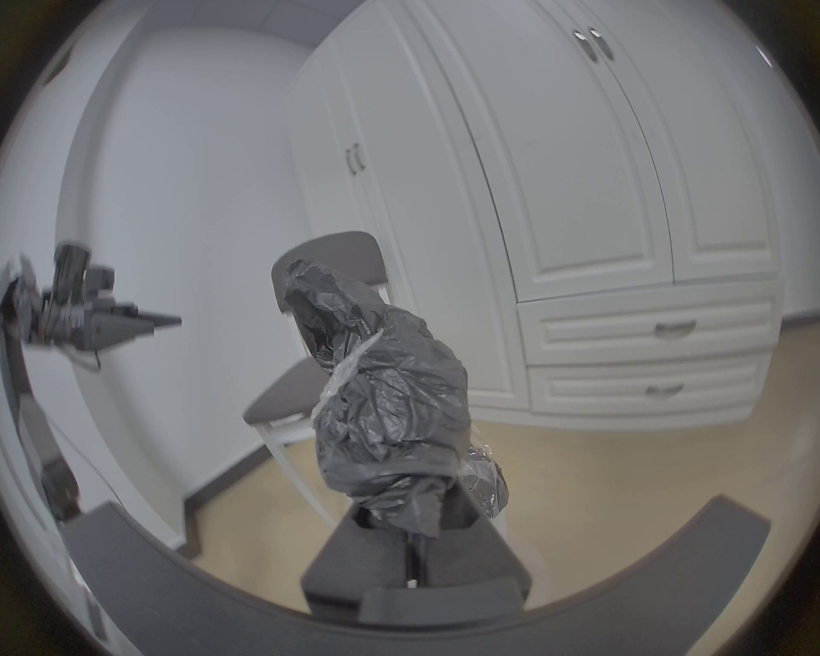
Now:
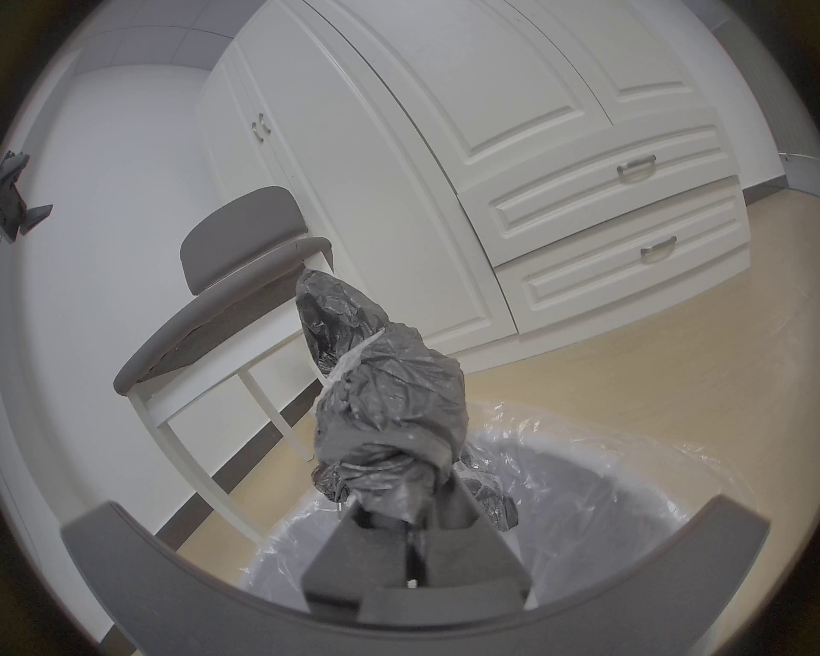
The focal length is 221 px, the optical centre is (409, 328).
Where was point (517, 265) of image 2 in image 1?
[546, 368]
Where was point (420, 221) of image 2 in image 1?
[482, 310]
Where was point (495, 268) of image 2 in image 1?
[528, 365]
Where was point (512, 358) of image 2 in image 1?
[521, 423]
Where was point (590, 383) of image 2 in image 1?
[562, 470]
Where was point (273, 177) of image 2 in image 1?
[362, 217]
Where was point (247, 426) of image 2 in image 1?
hidden
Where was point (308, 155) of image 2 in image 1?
[398, 211]
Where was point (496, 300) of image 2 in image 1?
[521, 384]
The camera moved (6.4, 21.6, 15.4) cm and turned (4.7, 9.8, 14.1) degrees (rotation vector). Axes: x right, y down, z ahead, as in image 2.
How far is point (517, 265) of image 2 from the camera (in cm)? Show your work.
In image 1: (546, 368)
Lens distortion: too large to triangulate
Depth by eye ≈ 46.0 cm
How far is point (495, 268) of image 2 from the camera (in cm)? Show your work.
In image 1: (528, 365)
Lens distortion: too large to triangulate
Depth by eye ≈ 48.0 cm
